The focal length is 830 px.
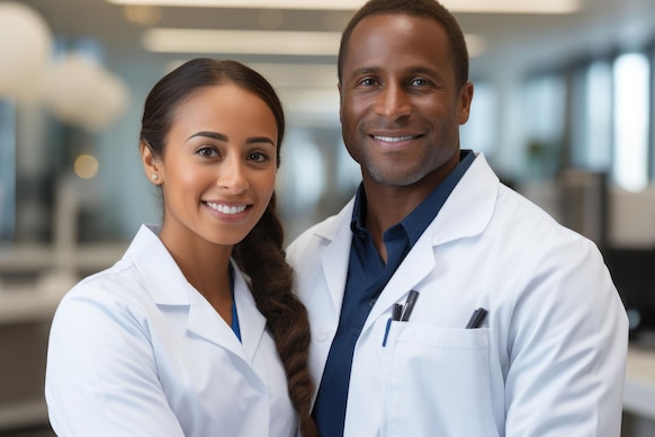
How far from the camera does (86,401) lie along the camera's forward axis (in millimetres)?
1412

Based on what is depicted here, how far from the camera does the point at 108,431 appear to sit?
55.1 inches

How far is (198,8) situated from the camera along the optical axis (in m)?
8.39

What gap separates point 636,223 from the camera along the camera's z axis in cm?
442

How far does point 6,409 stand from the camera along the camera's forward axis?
16.5 feet

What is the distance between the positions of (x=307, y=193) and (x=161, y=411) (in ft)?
28.6

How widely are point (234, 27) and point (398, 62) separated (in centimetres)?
759

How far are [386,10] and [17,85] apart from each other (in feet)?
14.7

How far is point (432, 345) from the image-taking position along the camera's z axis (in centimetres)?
153

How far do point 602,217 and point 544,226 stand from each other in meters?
3.14

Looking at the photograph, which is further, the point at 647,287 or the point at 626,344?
the point at 647,287

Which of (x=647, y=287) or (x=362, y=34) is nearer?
(x=362, y=34)

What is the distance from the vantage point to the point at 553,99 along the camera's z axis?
1010 cm

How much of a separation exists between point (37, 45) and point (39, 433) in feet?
8.08

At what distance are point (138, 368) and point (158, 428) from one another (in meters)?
0.11

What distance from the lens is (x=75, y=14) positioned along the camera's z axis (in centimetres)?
869

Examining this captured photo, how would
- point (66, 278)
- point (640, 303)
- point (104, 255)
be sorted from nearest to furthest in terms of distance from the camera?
point (640, 303), point (66, 278), point (104, 255)

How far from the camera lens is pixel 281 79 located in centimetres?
994

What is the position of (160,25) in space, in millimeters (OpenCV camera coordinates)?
(-1794, -2071, 8918)

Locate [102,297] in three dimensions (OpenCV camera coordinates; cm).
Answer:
(-40, 14, 148)

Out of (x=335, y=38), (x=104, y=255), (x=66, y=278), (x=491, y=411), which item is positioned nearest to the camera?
(x=491, y=411)

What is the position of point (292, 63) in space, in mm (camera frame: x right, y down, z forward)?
(-414, -1806, 9702)
